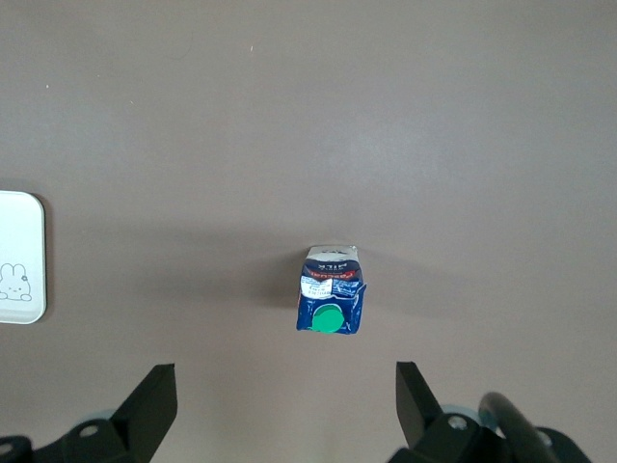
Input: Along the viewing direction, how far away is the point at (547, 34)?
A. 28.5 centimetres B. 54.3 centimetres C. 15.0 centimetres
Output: B
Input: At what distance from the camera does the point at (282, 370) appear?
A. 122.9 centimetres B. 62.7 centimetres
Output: B
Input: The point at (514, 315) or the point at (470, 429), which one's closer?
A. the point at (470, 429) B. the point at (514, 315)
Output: A
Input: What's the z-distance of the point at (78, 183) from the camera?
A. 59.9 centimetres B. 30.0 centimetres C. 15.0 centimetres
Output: A
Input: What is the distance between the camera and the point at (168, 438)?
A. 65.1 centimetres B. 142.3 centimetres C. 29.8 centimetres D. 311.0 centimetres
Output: A
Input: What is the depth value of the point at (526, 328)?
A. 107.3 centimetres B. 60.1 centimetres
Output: B
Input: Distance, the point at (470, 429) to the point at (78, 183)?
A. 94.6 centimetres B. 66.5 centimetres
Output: B
